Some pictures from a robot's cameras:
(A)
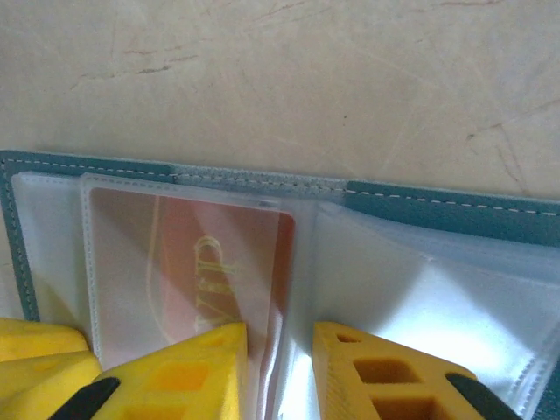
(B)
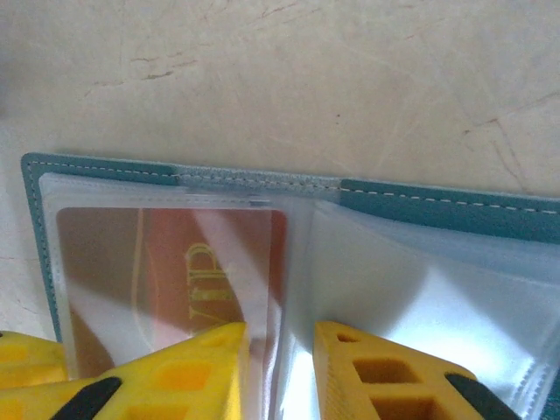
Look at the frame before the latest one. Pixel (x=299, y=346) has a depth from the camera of 3.5 inches.
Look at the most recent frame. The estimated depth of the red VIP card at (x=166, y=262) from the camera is 3.7 inches.
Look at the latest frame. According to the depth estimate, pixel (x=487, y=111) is 2.7 inches from the camera.
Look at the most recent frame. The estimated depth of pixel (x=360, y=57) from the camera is 2.9 inches.
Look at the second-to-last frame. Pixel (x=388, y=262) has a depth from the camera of 3.0 inches.
